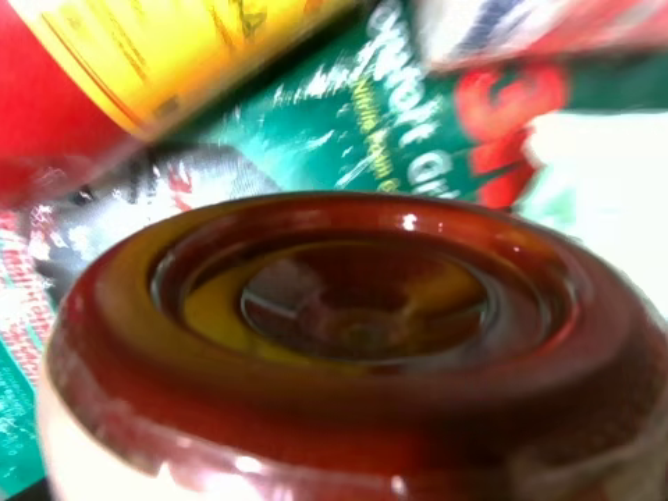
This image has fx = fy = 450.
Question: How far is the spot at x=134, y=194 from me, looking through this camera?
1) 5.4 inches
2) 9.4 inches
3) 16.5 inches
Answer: 1

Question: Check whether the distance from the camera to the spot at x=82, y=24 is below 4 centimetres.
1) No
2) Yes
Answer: 1

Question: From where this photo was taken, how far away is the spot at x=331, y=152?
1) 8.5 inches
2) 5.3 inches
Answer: 2

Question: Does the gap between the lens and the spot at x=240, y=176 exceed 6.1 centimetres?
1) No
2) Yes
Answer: 2

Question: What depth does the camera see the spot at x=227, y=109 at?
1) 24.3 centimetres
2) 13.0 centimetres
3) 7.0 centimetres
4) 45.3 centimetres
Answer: 2

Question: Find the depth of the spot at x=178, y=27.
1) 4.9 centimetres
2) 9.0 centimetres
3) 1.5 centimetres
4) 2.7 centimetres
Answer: 2

